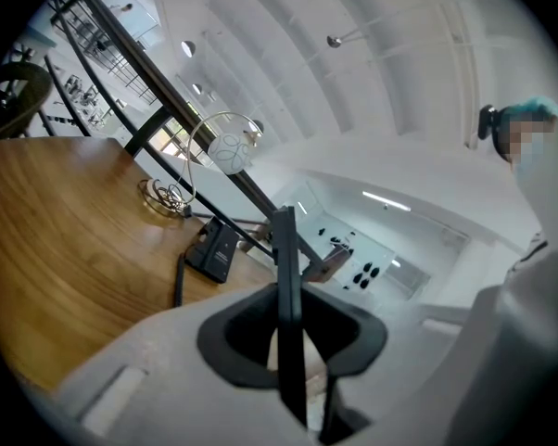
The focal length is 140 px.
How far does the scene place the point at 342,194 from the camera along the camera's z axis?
14.985 feet

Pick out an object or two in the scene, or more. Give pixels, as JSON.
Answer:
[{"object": "handset", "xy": [285, 259]}]

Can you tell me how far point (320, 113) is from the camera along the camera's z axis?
10.667ft

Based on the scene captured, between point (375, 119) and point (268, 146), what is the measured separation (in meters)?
5.046

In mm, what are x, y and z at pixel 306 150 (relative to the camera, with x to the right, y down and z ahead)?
(792, -2107, 3725)

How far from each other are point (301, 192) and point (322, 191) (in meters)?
0.717

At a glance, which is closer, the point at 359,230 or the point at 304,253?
the point at 304,253

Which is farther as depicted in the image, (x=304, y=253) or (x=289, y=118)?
(x=289, y=118)

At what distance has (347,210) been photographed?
417.3 cm

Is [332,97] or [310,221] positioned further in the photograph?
[310,221]

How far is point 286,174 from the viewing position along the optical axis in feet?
12.761

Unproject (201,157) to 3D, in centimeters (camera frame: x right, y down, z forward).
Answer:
(-335.2, -279.8, 522.8)

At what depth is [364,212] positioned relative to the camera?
147.82 inches

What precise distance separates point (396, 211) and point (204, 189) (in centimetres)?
450.0

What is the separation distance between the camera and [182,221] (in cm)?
48.8

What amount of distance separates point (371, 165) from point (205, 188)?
2634 millimetres

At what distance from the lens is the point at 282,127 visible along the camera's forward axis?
473.8 cm

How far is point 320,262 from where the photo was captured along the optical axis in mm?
1365
